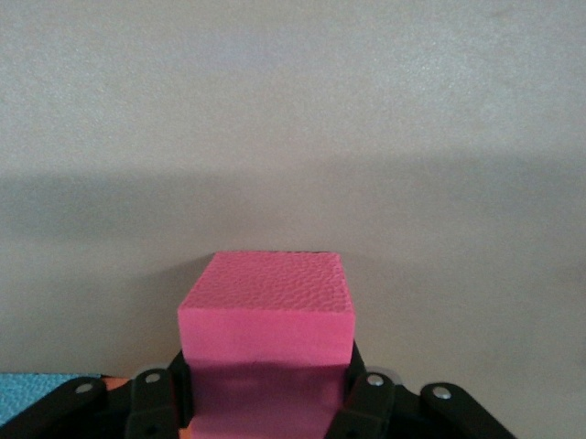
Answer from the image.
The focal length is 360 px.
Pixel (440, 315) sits 7 inches from the camera.
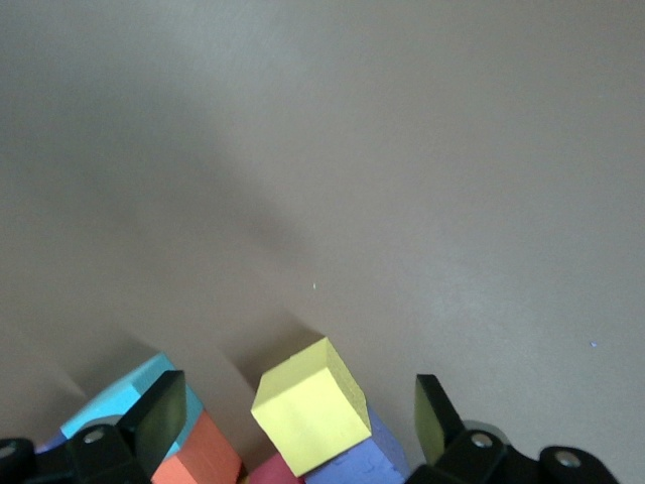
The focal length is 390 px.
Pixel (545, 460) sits 4 inches from the camera.
